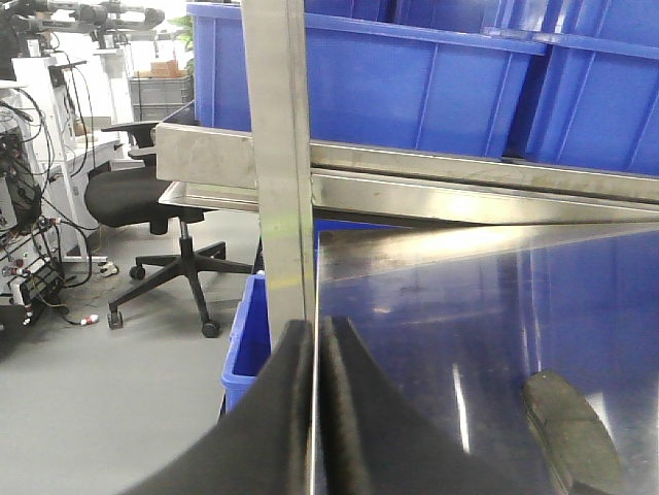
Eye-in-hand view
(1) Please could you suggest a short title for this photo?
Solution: Metal workstation with blue bins
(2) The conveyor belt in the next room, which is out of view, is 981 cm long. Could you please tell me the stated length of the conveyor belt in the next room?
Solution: 981 cm
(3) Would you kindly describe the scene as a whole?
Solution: A shiny metal work surface fills the foreground, with a grey-brown elongated object resting on it at the lower right. Blue plastic bins sit on a metal frame behind it. To the left, a black office chair stands on a grey floor near a tangle of cables.
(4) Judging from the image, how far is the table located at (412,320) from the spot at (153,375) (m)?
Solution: about 1.32 m
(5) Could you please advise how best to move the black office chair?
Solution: Roll it gently on its casters, keeping clear of the cables on the floor.
